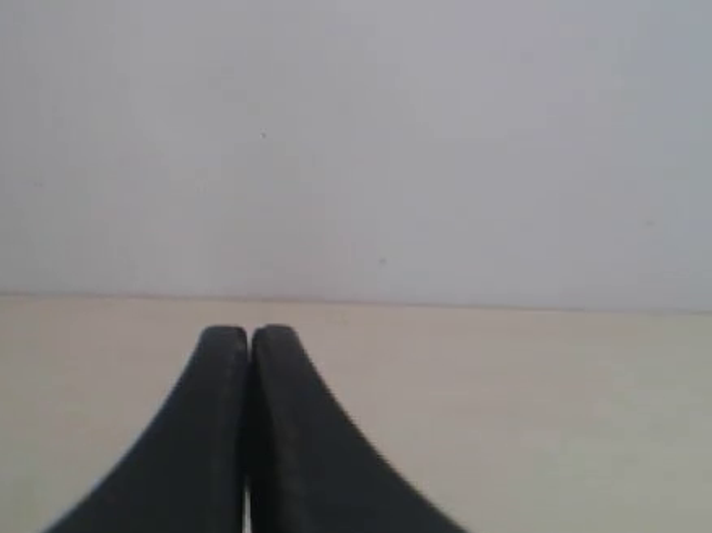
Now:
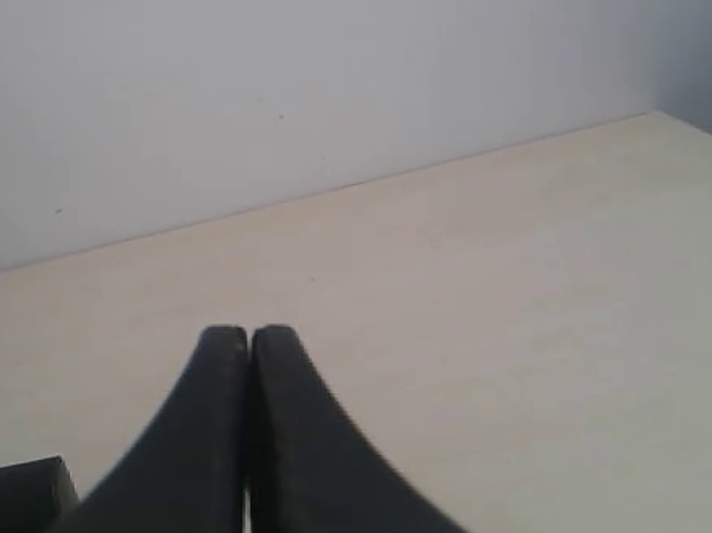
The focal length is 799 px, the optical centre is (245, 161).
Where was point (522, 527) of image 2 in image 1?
out of view
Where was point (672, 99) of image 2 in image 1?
out of view
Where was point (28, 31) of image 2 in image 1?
[412, 90]
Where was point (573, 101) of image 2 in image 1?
out of view
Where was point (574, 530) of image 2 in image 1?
out of view
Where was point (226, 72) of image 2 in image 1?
[611, 165]
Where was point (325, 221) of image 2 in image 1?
[690, 350]
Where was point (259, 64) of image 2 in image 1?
[652, 163]
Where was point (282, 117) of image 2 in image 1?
[663, 223]
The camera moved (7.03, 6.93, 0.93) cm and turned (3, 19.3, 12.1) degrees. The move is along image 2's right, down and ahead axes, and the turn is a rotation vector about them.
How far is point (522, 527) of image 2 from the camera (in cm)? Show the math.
In image 1: out of view, so can't triangulate
Estimated depth ≈ 34.8 cm
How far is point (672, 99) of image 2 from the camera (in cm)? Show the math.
In image 1: out of view, so can't triangulate
Estimated depth ≈ 69.5 cm
